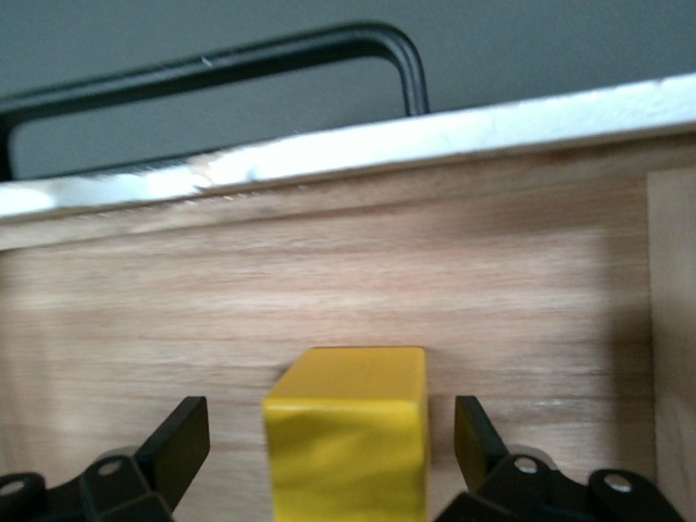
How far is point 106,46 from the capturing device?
0.280 metres

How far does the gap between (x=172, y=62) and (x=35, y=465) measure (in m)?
0.208

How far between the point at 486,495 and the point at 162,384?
0.148 metres

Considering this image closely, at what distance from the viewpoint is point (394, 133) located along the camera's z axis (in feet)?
0.285

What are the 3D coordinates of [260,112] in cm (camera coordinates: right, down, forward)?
(-5.9, -9.8, 27.3)

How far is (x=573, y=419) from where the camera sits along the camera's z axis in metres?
0.158

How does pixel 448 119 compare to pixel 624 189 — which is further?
pixel 624 189

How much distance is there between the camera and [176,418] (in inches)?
5.21

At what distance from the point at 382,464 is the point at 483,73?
0.223 meters

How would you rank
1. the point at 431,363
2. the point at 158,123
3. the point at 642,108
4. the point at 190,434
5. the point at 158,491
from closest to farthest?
1. the point at 642,108
2. the point at 158,491
3. the point at 190,434
4. the point at 431,363
5. the point at 158,123

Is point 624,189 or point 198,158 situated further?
point 624,189

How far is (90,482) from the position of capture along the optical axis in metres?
0.100

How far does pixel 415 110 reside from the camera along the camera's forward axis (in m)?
0.119

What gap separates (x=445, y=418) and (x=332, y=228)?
8.7cm

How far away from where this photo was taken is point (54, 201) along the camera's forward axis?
109 mm

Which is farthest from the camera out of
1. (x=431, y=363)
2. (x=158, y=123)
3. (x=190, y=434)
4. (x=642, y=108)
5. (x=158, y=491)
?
(x=158, y=123)

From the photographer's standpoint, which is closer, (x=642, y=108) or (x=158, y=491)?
(x=642, y=108)

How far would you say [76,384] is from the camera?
195 millimetres

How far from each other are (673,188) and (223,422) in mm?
191

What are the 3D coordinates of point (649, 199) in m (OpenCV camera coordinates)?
(0.100, -0.021, 0.140)

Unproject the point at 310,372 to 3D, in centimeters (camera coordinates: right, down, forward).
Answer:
(-1.4, 3.8, 14.6)

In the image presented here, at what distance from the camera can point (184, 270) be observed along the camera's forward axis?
175 millimetres
